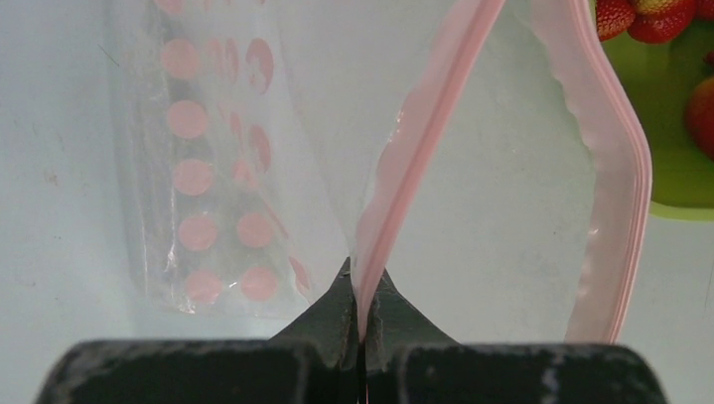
Q1. how far away is the point at (288, 177) from the camera in this shot
In cm, please. Just the number.
A1. 31.9

Q2. How far is the point at (404, 21) from where the picture was taken in cm? Just the number.
A2. 29.0

Q3. What's the depth to the point at (620, 245) in cm? Just the number.
A3. 30.8

Q4. Depth of the point at (385, 1) from the viewer in cm? Just the number.
A4. 28.8

Q5. Find the depth of the point at (14, 248). In cm, please. Just the number.
A5. 34.1

Q6. How far does the point at (462, 114) sit from the point at (288, 177) in cm? Just the number.
A6. 13.4

